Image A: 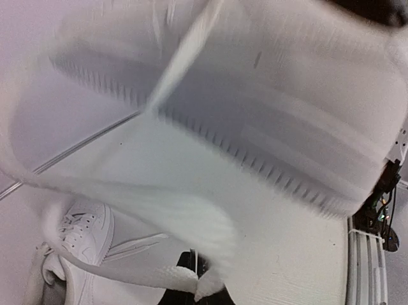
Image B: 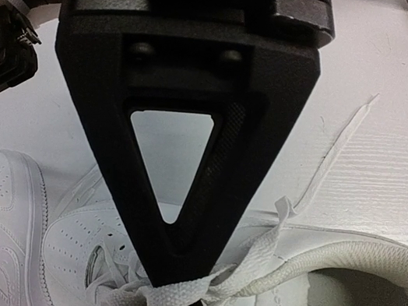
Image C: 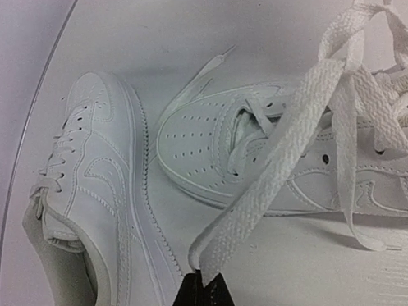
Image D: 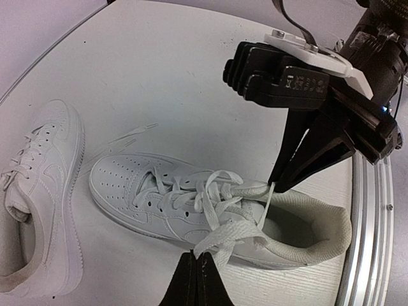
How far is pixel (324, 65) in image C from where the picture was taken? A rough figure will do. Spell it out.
seventy-seven millimetres
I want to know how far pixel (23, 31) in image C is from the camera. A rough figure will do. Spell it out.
four hundred thirty-two millimetres
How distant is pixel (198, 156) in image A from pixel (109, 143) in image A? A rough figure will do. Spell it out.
two hundred fifty-nine millimetres
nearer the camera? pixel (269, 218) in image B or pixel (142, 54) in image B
pixel (142, 54) in image B
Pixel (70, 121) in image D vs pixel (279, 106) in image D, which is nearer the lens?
pixel (279, 106) in image D
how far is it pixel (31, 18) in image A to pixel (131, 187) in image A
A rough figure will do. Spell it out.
four hundred fifty-three millimetres
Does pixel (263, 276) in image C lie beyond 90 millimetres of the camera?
yes
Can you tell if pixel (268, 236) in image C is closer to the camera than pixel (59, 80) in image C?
yes
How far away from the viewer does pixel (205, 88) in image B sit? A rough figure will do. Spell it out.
sixty-six millimetres
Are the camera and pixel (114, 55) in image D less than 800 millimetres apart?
yes
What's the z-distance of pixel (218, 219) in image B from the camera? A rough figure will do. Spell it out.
seventy-six millimetres
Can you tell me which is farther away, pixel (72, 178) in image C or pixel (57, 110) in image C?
pixel (57, 110) in image C
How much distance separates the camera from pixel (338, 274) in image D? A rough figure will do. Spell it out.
two hundred twenty-four millimetres
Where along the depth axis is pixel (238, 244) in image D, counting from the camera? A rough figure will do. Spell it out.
one hundred sixty-six millimetres
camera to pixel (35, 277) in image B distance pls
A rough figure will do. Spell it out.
two hundred three millimetres
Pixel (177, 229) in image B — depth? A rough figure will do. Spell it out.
eighty-two millimetres
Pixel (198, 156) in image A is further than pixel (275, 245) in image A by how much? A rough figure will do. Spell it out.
two hundred nineteen millimetres
